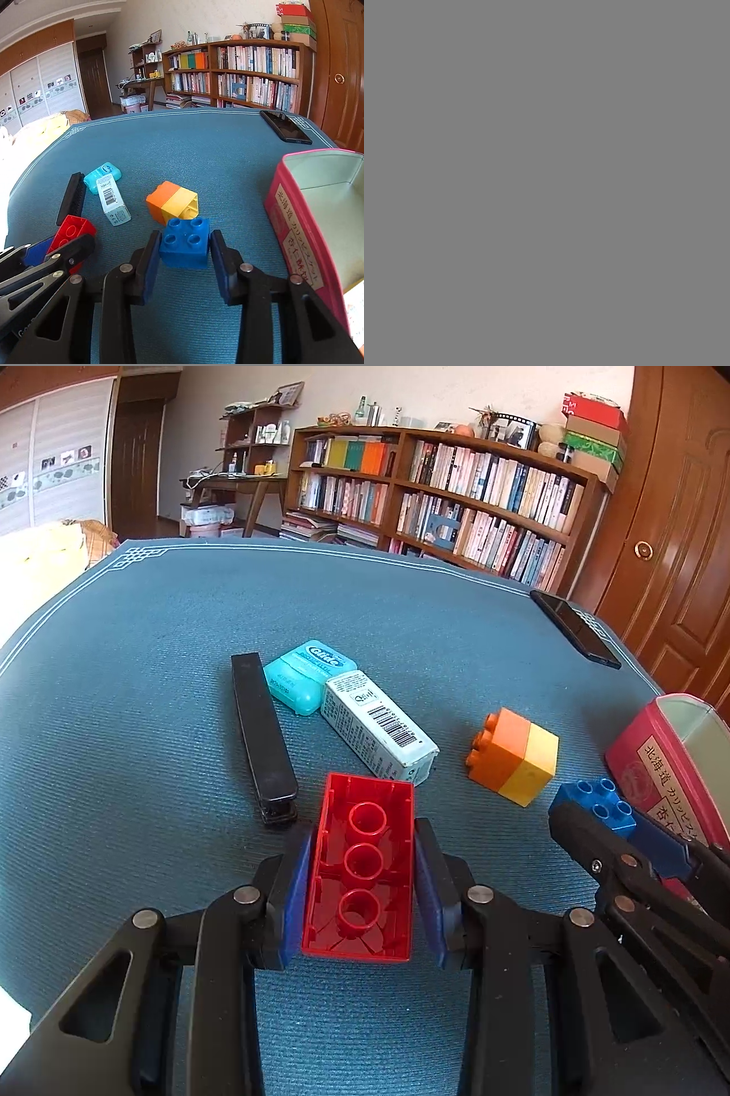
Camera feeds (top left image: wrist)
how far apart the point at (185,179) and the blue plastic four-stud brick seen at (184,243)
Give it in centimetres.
12.4
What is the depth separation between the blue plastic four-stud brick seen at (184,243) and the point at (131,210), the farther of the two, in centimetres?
8.6
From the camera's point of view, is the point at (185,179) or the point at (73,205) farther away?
point at (185,179)
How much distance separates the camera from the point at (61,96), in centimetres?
247.4
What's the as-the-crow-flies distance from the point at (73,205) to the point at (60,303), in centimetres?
15.4
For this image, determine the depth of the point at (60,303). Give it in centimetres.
4.4
